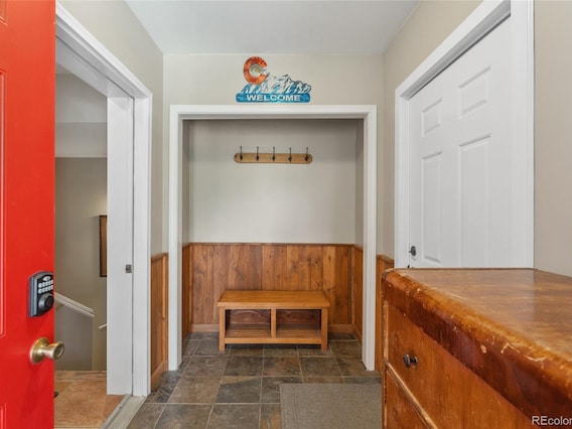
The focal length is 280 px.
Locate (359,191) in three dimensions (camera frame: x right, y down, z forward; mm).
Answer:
(769, -241, 3010)

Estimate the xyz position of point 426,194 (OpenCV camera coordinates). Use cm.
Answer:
(86, -12, 176)

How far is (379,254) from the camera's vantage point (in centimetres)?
233

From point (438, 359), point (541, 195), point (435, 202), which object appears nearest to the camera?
point (438, 359)

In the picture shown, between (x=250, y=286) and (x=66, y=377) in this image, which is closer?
(x=66, y=377)

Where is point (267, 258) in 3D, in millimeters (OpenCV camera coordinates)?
(-217, 491, 3121)

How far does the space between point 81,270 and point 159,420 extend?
237cm

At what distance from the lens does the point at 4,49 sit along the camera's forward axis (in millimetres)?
662

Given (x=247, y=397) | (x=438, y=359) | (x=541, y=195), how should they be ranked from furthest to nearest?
(x=247, y=397), (x=541, y=195), (x=438, y=359)

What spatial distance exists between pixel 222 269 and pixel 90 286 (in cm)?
169

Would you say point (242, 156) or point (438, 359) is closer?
point (438, 359)

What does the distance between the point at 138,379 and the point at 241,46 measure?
2.58 meters

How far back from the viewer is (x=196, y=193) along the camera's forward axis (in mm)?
3081

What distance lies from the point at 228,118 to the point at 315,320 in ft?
7.25

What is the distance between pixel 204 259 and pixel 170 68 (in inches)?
74.1

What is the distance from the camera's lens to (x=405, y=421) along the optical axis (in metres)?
0.71

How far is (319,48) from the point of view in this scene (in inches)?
87.3

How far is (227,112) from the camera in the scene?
2.27m

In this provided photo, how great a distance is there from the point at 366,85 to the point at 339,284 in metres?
2.01

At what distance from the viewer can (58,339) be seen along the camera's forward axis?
10.8 feet

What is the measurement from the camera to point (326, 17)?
1.87 meters

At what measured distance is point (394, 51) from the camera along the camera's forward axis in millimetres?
2122

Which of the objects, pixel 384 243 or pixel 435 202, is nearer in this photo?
pixel 435 202
